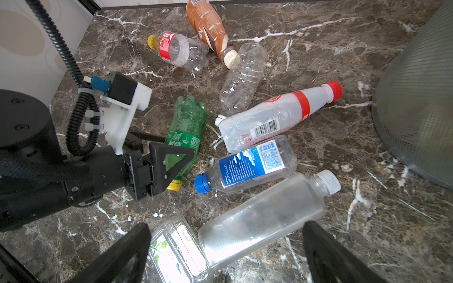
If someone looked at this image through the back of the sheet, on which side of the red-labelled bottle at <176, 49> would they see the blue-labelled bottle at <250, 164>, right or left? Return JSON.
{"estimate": "left"}
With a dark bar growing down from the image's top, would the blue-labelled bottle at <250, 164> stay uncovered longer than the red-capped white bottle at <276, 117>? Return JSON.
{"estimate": "yes"}
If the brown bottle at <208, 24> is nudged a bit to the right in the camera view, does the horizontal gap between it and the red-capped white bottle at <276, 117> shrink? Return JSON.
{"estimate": "yes"}
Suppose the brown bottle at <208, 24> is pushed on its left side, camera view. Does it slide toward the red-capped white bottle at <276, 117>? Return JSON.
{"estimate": "yes"}
